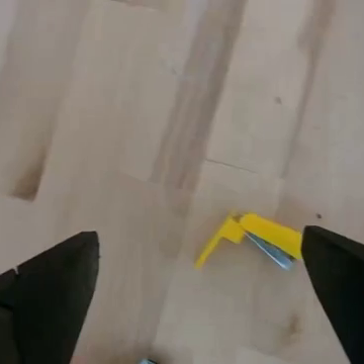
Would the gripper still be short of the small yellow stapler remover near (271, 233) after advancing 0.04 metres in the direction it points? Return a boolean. True
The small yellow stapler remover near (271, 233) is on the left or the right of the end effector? To center on the small yellow stapler remover near (271, 233), the arm must translate right.
